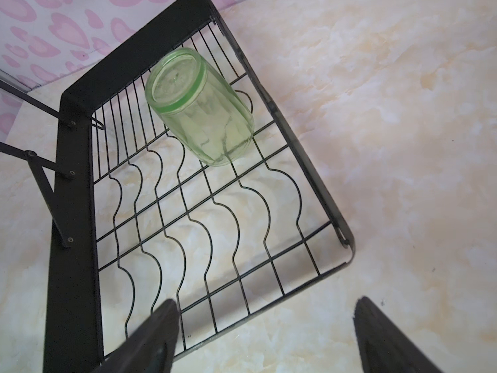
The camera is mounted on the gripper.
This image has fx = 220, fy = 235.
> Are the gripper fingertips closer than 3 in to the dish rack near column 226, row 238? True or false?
False
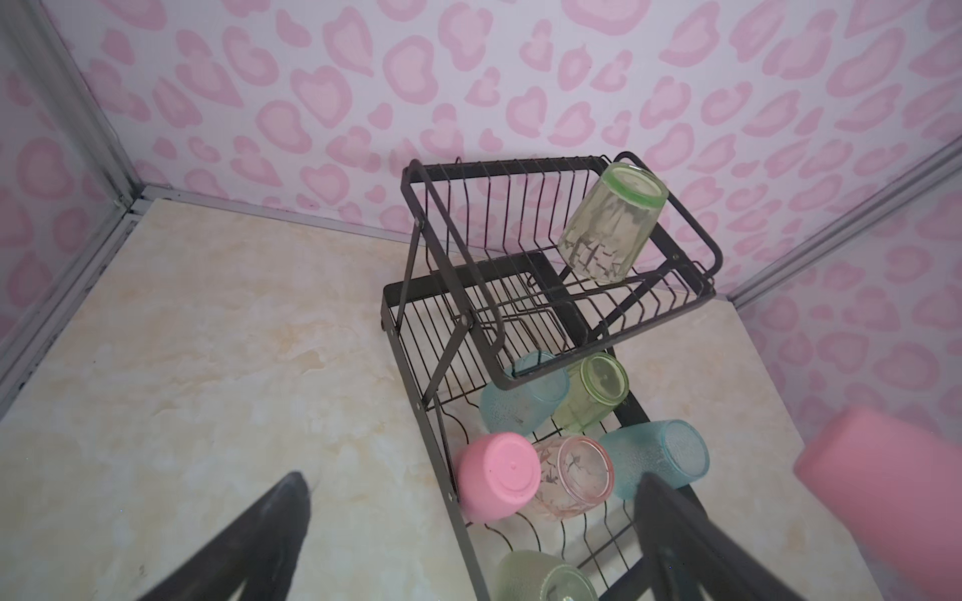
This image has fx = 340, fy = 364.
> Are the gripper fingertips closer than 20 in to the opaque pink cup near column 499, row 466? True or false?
True
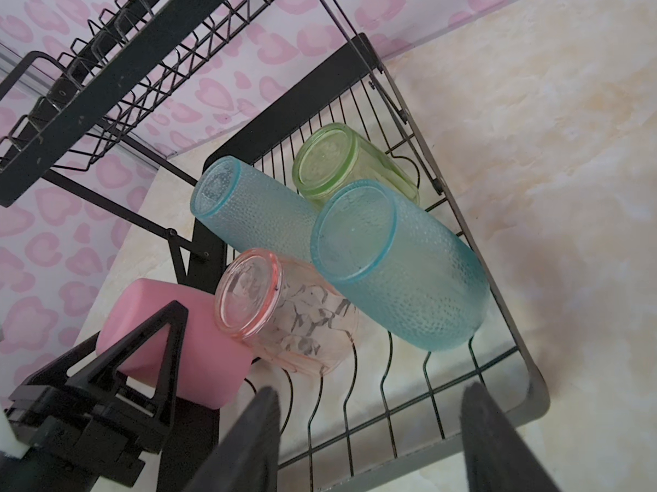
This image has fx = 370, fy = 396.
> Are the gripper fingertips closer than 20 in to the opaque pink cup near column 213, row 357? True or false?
True
